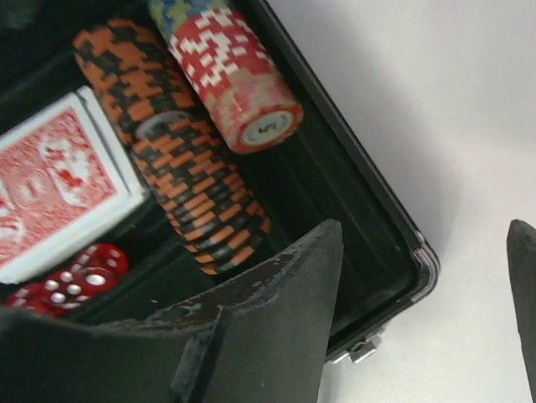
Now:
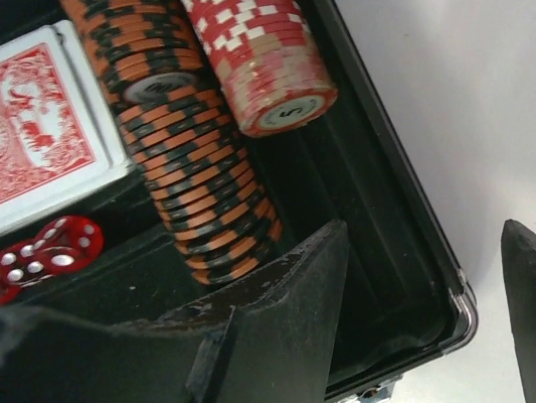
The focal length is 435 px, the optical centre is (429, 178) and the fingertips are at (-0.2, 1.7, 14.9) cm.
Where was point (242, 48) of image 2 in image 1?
[222, 82]
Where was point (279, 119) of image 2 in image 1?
[259, 135]
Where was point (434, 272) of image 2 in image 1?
[398, 239]
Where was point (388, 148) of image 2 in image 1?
[347, 145]
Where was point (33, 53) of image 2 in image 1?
[62, 116]
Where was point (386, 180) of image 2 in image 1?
[351, 171]
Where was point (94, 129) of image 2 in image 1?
[113, 167]
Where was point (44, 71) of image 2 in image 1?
[72, 128]
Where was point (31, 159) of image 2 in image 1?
[66, 199]
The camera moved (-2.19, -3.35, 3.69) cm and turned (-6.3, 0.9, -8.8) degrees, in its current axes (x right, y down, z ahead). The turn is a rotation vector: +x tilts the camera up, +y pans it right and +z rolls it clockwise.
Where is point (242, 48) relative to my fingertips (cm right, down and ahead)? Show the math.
Match in image 1: (222, 82)
Lens distortion: small
With the camera's turn undone = (222, 82) rotated by (6.3, -0.9, 8.8) degrees = (228, -3)
Shift in y = -3 - 48 = -51 px
Pixels from centre = -3 - 178 = -181 px
Depth = (focal length * move down - pixels from centre * move ahead) / shift = (435 * (-3.35) - (-181) * 3.69) / (-51) = (-1457.25 - (-667.89)) / (-51) = -789.36 / (-51) = 15.5 cm
Right of the camera = (x - centre x) * depth / focal length = (242 - 429) * 15.5 / 435 = -6.7 cm
Down from the camera = (y - centre y) * depth / focal length = (48 - 178) * 15.5 / 435 = -4.6 cm
From the fingertips = (right, down, depth) - fingertips = (-6.7, -4.6, 15.5) - (-0.2, 1.7, 14.9) = (-6.5, -6.3, 0.6) cm
Would closing now pinch that exact spot? no
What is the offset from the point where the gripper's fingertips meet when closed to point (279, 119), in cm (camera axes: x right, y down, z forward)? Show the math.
Match in image 1: (259, 135)
Lens distortion: small
With the camera's turn undone = (259, 135) rotated by (6.3, -0.9, 8.8) degrees = (260, 59)
Shift in y = 59 - 119 = -60 px
Pixels from centre = 59 - 178 = -119 px
Depth = (focal length * move down - pixels from centre * move ahead) / shift = (435 * (-3.35) - (-119) * 3.69) / (-60) = (-1457.25 - (-439.11)) / (-60) = -1018.14 / (-60) = 17.0 cm
Right of the camera = (x - centre x) * depth / focal length = (279 - 429) * 17.0 / 435 = -5.9 cm
Down from the camera = (y - centre y) * depth / focal length = (119 - 178) * 17.0 / 435 = -2.3 cm
From the fingertips = (right, down, depth) - fingertips = (-5.9, -2.3, 17.0) - (-0.2, 1.7, 14.9) = (-5.7, -4.0, 2.1) cm
Would closing now pinch that exact spot? no
